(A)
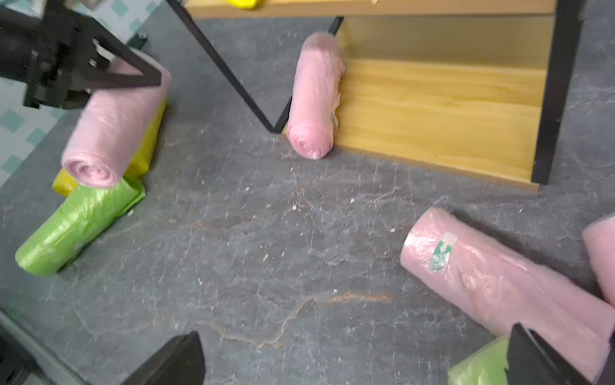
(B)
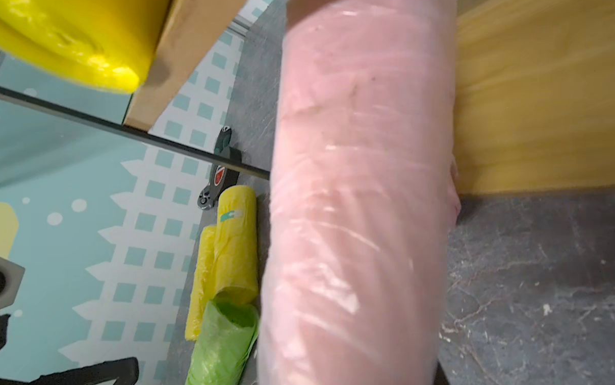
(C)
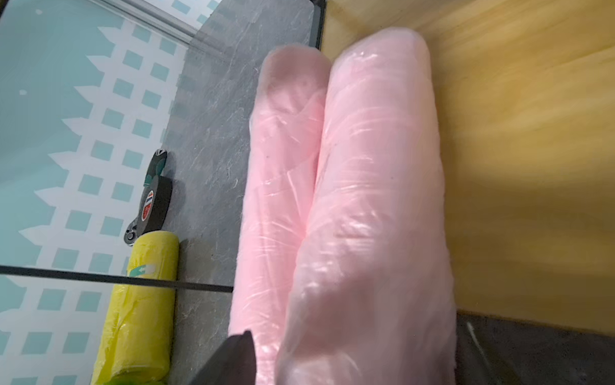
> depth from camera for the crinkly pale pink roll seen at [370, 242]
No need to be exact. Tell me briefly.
Its depth is about 9 centimeters.
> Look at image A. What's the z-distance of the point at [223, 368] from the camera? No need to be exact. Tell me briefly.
The point at [223, 368] sits about 32 centimeters away.
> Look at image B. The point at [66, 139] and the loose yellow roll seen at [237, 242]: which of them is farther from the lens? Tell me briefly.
The more distant is the point at [66, 139].
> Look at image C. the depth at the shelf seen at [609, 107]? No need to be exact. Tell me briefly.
The depth is 9 centimeters.
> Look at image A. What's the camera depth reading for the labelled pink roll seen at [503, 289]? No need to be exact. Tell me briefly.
I'd say 21 centimeters.
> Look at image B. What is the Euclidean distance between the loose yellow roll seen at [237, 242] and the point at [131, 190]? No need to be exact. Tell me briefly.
~38 centimeters
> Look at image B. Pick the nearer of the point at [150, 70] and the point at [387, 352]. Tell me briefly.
That would be the point at [387, 352].
